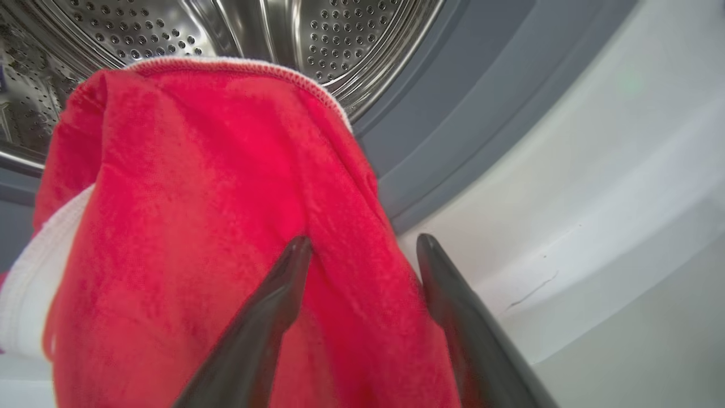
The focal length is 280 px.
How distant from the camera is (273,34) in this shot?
336mm

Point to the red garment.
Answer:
[198, 226]

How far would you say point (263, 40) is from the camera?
0.340m
